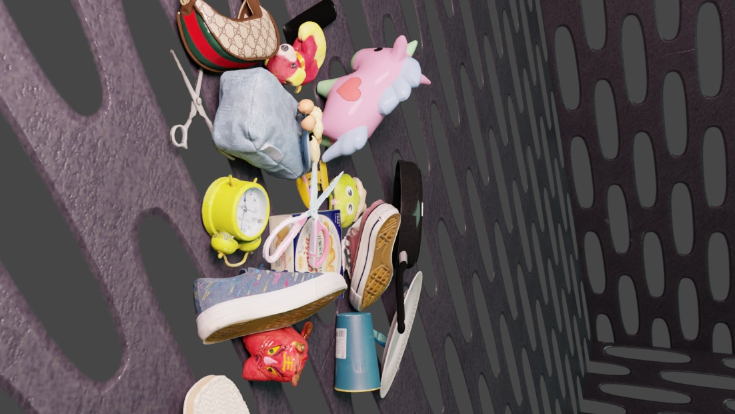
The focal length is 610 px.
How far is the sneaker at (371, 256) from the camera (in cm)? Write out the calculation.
Edges: (378, 200), (362, 311)
Real size across the line of sight ≈ 18.8 cm
Apparent size = √((378 - 362)² + (311 - 200)²) = 112 px
Distance = focal length × real size / apparent size = 610 × 18.8 / 112 = 102.4 cm
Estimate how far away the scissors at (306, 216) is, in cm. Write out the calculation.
Edges: (313, 162), (278, 259)
Real size across the line of sight ≈ 14.2 cm
Apparent size = √((313 - 278)² + (259 - 162)²) = 103 px
Distance = focal length × real size / apparent size = 610 × 14.2 / 103 = 84.1 cm
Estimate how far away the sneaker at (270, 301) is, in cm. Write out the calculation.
Edges: (196, 314), (346, 282)
Real size across the line of sight ≈ 20.3 cm
Apparent size = √((346 - 196)² + (314 - 282)²) = 153 px
Distance = focal length × real size / apparent size = 610 × 20.3 / 153 = 80.9 cm
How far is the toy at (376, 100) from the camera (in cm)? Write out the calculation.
Edges: (322, 160), (426, 76)
Real size across the line of sight ≈ 21.5 cm
Apparent size = √((426 - 322)² + (160 - 76)²) = 134 px
Distance = focal length × real size / apparent size = 610 × 21.5 / 134 = 97.9 cm
